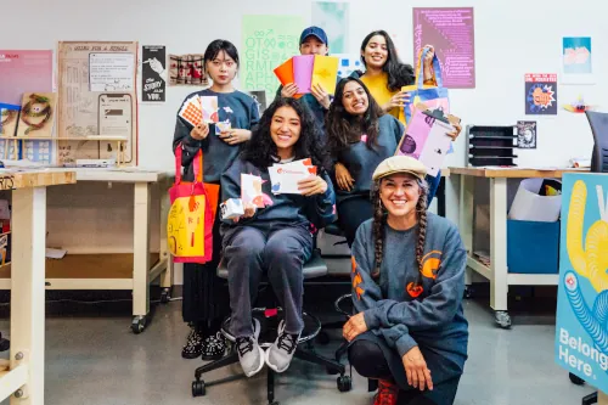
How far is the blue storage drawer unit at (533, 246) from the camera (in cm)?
222.1
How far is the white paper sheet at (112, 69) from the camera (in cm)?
272.9
